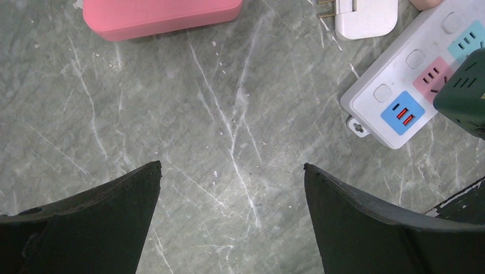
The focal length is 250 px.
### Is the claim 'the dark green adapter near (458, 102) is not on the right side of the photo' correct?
no

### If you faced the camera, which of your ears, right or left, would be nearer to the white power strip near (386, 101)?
left

